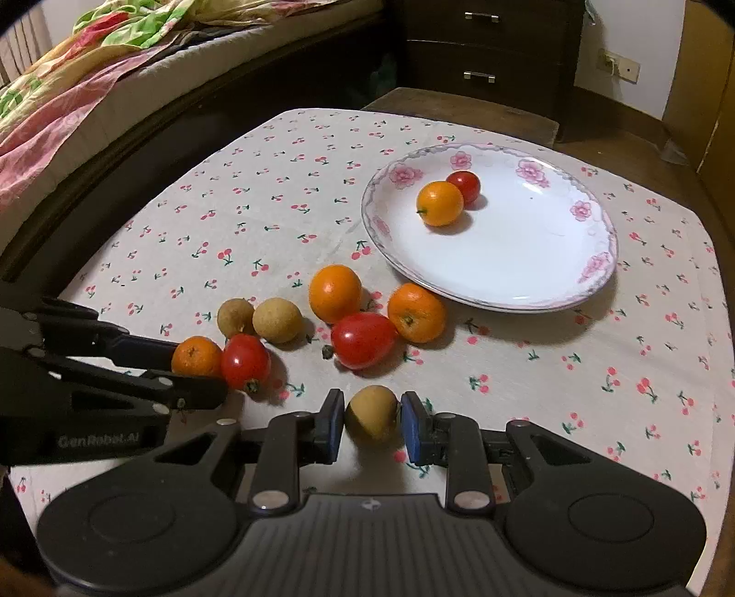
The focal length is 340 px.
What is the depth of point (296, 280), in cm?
23.7
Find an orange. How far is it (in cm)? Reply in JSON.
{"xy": [196, 356], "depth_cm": 17.7}
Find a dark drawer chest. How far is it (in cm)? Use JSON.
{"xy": [483, 46], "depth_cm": 69.4}
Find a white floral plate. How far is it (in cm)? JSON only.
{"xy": [528, 280], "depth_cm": 21.0}
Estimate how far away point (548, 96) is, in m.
0.733
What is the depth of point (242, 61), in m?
0.404
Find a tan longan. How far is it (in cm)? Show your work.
Position in the image: (371, 412)
Endpoints: (370, 440), (373, 385)
Size in the image = √((373 - 370)² + (440 - 385)²) = 55 px
Real size ≈ 2.3 cm
Depth = focal length · real size / size in the image = 340 · 2.3 / 55 = 14.2 cm
